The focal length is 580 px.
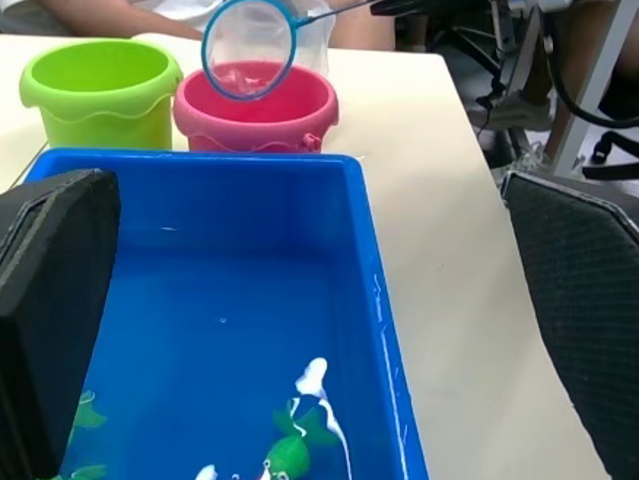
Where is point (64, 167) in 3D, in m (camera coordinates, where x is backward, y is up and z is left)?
(-0.325, 0.043, 0.152)

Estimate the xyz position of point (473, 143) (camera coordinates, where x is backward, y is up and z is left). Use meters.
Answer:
(-0.518, 0.087, -0.136)

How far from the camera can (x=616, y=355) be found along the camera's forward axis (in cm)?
7.4

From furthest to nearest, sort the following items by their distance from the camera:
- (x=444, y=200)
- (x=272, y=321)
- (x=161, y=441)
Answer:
(x=444, y=200) > (x=272, y=321) > (x=161, y=441)

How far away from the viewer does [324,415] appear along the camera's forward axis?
271 millimetres

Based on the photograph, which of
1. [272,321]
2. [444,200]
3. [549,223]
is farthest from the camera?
[444,200]

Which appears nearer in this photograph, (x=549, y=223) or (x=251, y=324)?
(x=549, y=223)

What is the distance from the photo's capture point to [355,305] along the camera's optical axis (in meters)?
0.271

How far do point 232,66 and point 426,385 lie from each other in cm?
25.3

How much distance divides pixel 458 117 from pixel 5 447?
0.543m

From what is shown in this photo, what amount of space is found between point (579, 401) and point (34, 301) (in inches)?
2.84

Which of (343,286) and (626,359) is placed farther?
(343,286)

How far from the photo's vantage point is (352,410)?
10.31 inches

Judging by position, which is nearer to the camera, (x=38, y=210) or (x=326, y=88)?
(x=38, y=210)

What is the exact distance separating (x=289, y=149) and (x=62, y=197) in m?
0.281

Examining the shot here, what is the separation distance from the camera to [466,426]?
11.37 inches

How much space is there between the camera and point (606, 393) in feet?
0.250

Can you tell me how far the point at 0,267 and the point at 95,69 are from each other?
1.384ft

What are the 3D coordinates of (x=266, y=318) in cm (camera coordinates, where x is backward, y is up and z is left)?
(-31.9, -4.4, 3.1)

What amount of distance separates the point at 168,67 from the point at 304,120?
4.81 inches

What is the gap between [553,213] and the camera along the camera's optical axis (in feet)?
0.284

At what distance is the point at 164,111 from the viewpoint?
0.393 metres

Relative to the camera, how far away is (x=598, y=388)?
0.077m
